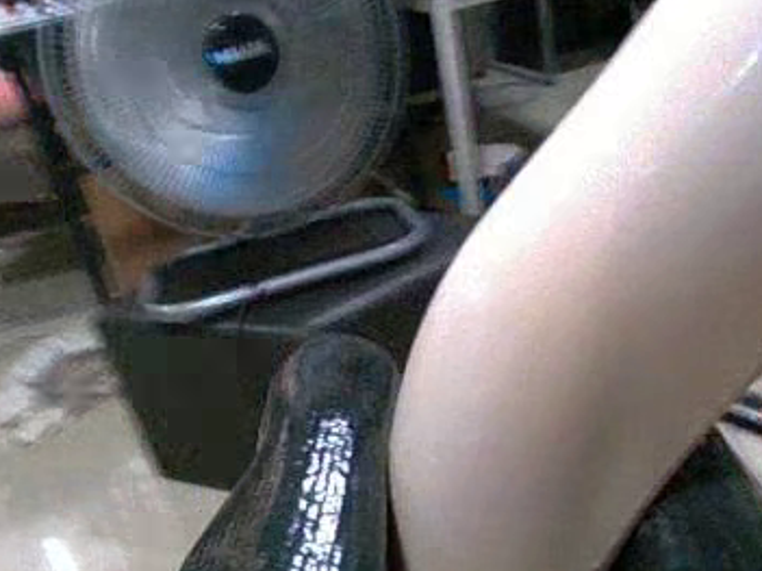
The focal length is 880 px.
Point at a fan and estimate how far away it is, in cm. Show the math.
Position in the image: (220, 61)
Edges: (60, 128), (397, 26)
Apparent size = sqrt((397 - 60)^2 + (128 - 26)^2) = 352 px
True size: about 42.5 cm
Depth = focal length * true size / apparent size = 880 * 42.5 / 352 = 106.2 cm
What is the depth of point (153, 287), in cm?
117.3
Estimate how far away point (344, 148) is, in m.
1.118
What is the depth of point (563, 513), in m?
0.062
